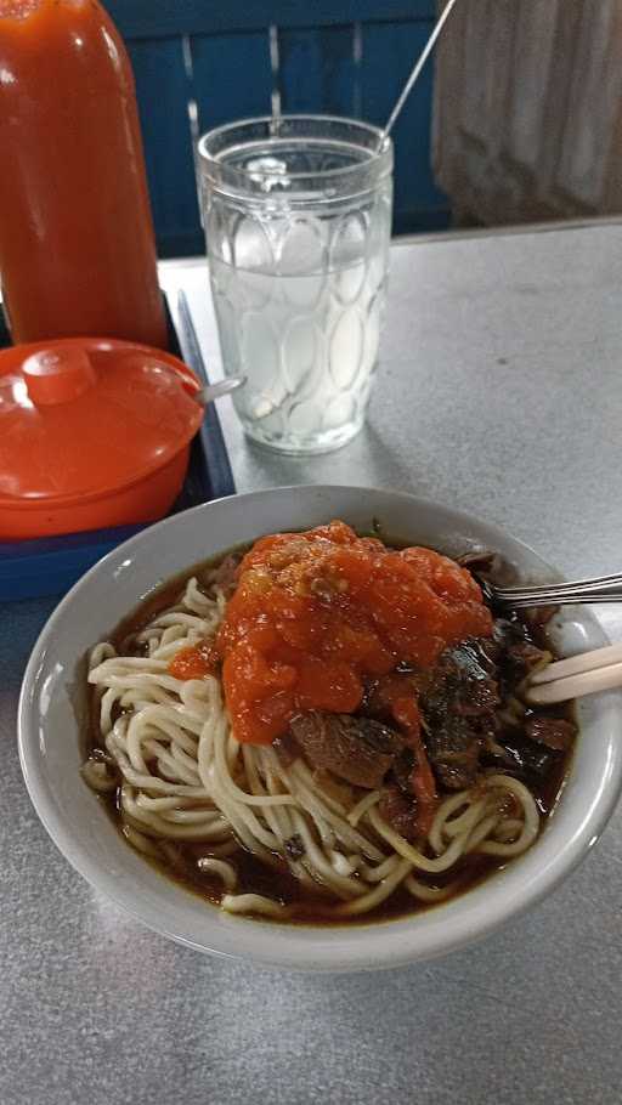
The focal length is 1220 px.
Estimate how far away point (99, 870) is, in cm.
32.0
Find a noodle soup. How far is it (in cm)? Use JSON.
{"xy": [324, 730], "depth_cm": 36.5}
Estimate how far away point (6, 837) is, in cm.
38.4
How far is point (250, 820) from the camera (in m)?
0.371
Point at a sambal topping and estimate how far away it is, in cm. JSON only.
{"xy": [335, 624], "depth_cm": 36.7}
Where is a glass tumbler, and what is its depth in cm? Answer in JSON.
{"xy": [298, 271], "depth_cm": 47.7}
